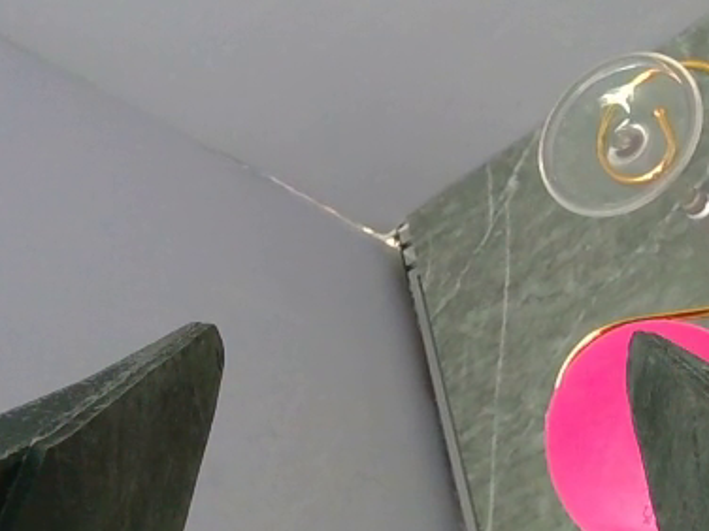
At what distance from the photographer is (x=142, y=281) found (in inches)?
21.48

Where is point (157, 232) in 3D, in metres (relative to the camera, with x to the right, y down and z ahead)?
(-0.150, -0.026, 0.583)

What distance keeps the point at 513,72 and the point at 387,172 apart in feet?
0.549

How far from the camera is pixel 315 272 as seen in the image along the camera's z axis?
717 mm

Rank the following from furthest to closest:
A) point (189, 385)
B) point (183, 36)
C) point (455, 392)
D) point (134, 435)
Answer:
point (455, 392) > point (183, 36) > point (189, 385) > point (134, 435)

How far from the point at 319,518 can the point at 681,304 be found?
0.330m

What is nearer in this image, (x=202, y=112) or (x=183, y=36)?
(x=183, y=36)

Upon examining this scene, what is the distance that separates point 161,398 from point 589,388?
159 mm

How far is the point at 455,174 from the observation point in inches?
31.09

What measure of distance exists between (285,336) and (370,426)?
0.367ft

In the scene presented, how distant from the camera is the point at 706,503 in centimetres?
10.2

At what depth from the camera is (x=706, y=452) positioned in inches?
4.05

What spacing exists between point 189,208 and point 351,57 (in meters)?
0.189

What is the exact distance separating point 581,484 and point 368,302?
534 mm

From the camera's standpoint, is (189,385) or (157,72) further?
(157,72)

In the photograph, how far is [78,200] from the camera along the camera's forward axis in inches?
21.30

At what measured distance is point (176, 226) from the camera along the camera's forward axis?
1.978 ft

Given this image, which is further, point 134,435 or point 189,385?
point 189,385

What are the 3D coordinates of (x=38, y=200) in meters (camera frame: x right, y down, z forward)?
(-0.210, -0.044, 0.514)

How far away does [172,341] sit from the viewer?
0.138 metres

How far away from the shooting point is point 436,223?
2.612 feet

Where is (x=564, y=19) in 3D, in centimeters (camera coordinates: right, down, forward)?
(18.7, -22.0, 63.9)

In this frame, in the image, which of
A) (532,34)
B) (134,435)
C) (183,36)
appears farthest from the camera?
(532,34)
